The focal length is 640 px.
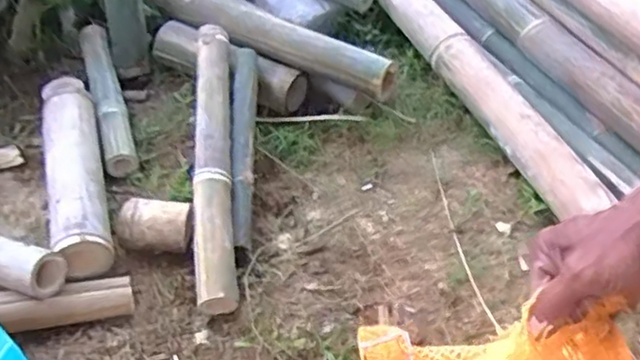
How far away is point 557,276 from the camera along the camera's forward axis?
0.42 meters

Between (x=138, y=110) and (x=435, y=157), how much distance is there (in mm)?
551

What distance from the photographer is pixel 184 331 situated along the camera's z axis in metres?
0.90

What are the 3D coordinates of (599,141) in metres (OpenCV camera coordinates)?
(0.453, -0.062, 1.044)

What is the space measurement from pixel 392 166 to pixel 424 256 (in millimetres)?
189

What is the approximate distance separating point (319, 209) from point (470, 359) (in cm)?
57.8

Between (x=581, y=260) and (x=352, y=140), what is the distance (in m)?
0.77

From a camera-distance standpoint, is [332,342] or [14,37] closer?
[332,342]

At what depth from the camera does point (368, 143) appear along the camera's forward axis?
3.768 feet

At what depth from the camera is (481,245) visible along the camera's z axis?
101.1 cm

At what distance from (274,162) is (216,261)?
0.27m

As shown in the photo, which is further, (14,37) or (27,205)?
(14,37)

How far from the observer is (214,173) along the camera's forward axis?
39.55 inches

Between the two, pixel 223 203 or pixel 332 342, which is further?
pixel 223 203

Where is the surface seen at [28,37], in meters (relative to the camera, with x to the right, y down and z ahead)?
(-0.576, -0.282, 1.272)

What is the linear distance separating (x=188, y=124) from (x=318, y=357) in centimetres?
51.4

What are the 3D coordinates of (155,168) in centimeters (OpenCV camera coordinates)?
(-28.3, -1.9, 110.3)

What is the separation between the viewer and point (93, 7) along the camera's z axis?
4.457 ft

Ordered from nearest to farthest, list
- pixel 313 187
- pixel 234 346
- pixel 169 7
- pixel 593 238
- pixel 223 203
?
pixel 593 238, pixel 234 346, pixel 223 203, pixel 313 187, pixel 169 7

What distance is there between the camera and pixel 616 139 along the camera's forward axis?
40.84 inches

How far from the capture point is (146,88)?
4.044ft

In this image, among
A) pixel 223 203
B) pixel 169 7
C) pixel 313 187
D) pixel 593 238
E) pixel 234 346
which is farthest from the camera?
pixel 169 7

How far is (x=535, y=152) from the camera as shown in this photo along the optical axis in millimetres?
1030
